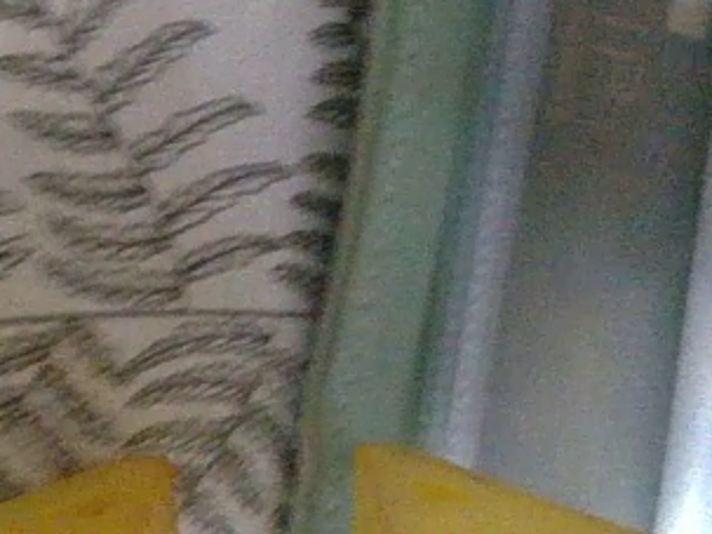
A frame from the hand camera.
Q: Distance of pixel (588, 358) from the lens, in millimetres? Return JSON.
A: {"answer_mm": 118}
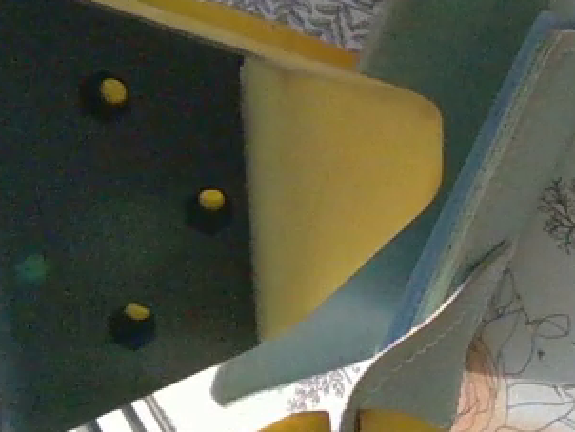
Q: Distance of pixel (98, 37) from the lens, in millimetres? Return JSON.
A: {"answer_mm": 82}
